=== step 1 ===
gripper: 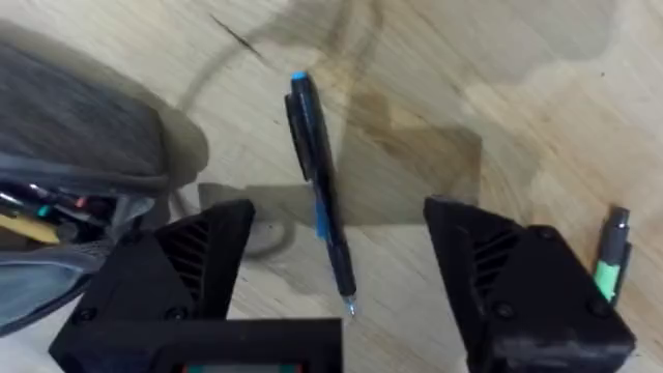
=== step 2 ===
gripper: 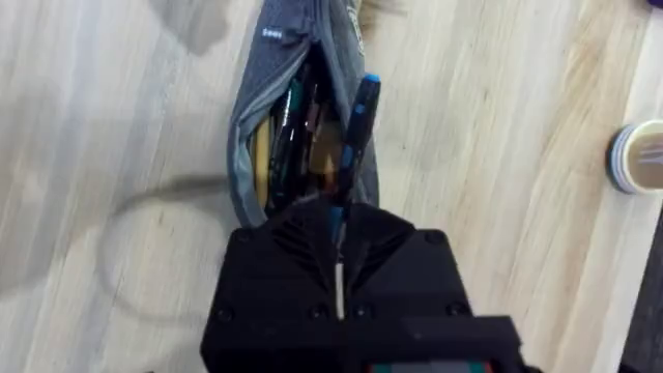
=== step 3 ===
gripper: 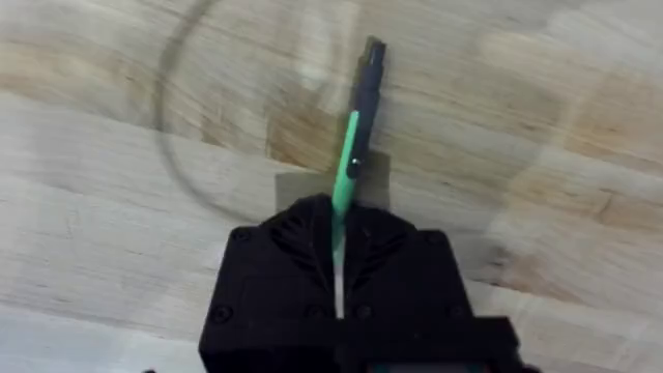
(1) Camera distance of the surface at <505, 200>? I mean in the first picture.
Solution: Its depth is about 21.3 centimetres.
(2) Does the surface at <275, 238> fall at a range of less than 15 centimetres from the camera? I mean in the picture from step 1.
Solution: nope
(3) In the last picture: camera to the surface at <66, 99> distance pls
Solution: It's roughly 18.1 centimetres from the lens.
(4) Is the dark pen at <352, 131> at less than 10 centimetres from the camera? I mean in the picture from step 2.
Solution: nope
